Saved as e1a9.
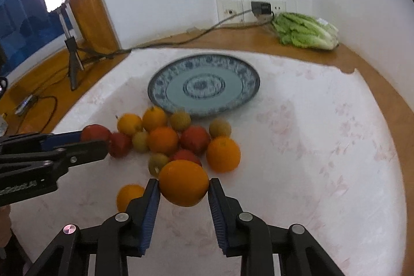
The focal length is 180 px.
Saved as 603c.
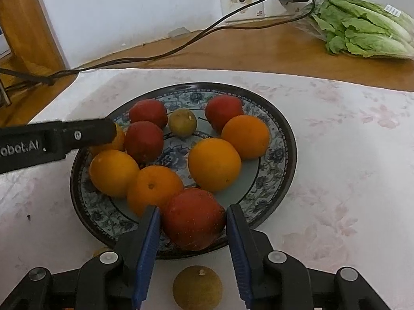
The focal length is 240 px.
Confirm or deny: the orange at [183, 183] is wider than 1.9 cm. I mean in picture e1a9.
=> yes
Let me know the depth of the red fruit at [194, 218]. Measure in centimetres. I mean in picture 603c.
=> 11.0
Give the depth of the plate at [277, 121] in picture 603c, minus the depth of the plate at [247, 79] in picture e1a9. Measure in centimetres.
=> -7.3
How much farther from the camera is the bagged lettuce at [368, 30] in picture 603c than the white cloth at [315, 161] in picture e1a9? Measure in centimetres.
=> 10.4
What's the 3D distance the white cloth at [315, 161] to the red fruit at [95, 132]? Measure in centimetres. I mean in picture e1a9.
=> 23.6
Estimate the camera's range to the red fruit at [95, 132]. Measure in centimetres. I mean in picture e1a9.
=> 15.3
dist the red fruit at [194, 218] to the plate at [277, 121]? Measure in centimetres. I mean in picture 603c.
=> 11.2
